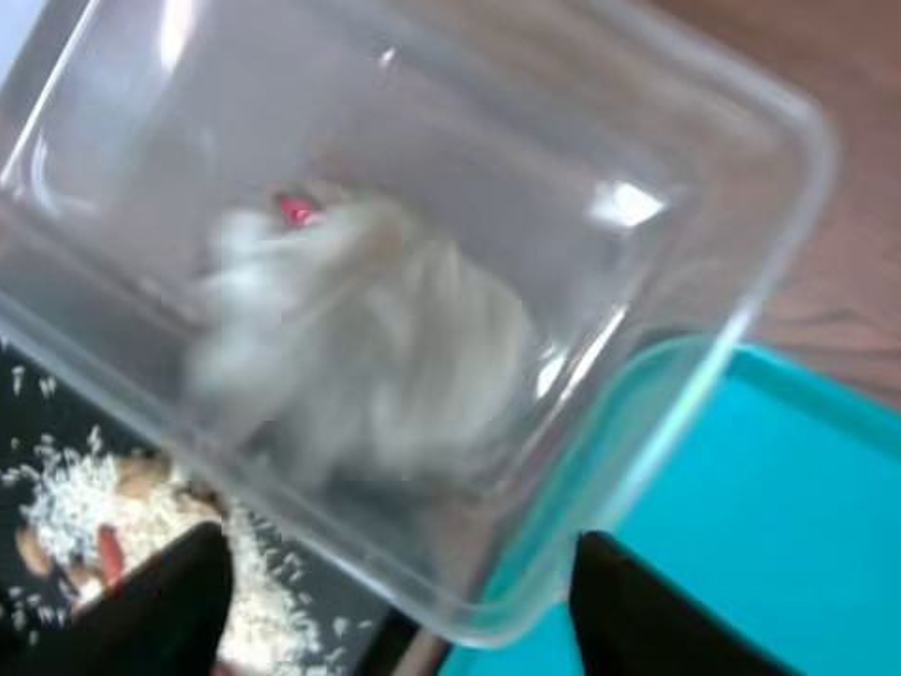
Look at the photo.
Q: Under 20 cm from my fingertips to the teal tray seen at (817, 515)?
A: no
